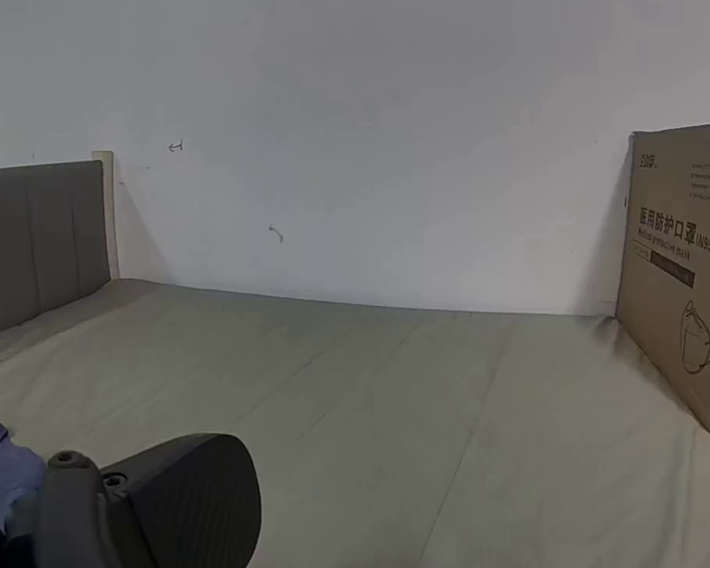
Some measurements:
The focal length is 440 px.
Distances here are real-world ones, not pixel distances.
* **spatial distance the point at (279, 316) to the point at (192, 83):** 69.7 cm.
* **measured depth of the point at (675, 231):** 68.2 cm.
* **further back: the point at (192, 83) or the point at (681, 14):** The point at (192, 83).
* **direct distance the point at (675, 231)–the point at (692, 480):** 49.3 cm.
* **3D dist the point at (457, 103) to the point at (681, 14):** 66.8 cm.
* **sensor-to-point at (457, 103) distance:** 99.9 cm.
* **depth reading for the point at (257, 451):** 58.5 cm.
* **camera range to the point at (279, 316):** 107.8 cm.
